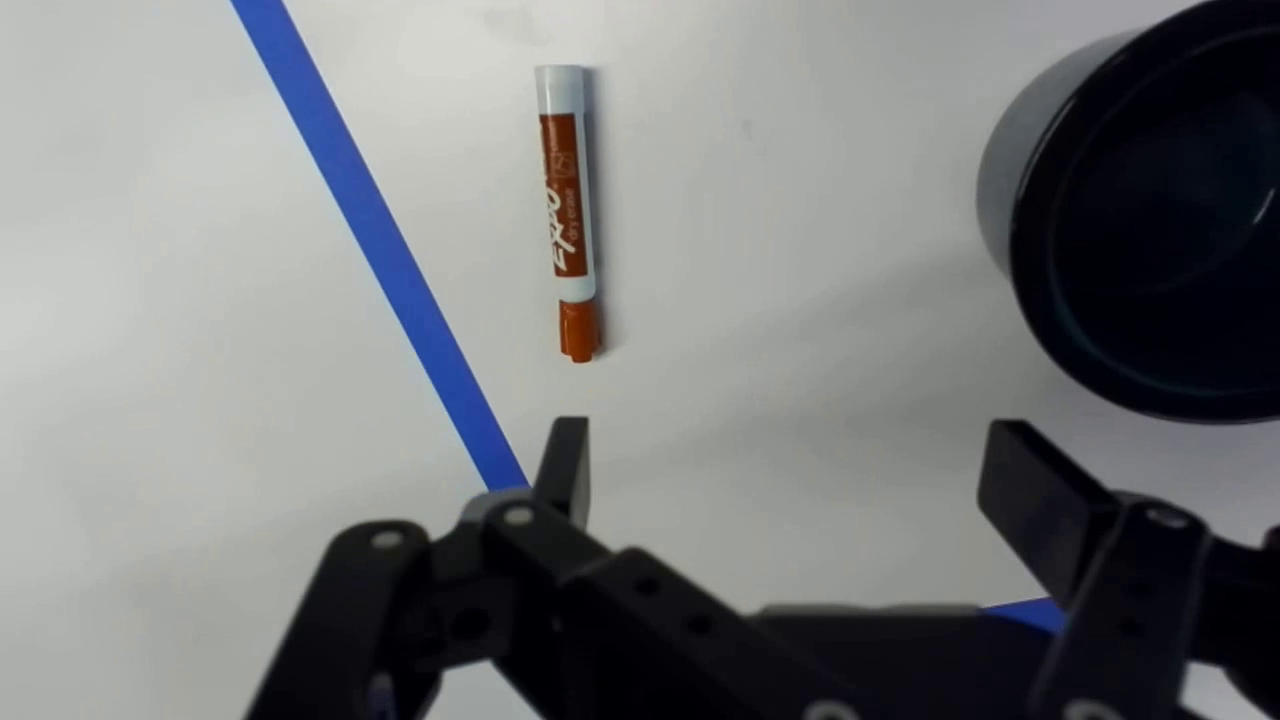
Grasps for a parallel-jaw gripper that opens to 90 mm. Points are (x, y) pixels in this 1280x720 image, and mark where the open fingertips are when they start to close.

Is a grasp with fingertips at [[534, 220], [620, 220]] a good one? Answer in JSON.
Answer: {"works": true}

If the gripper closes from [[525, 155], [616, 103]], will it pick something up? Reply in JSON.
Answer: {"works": true}

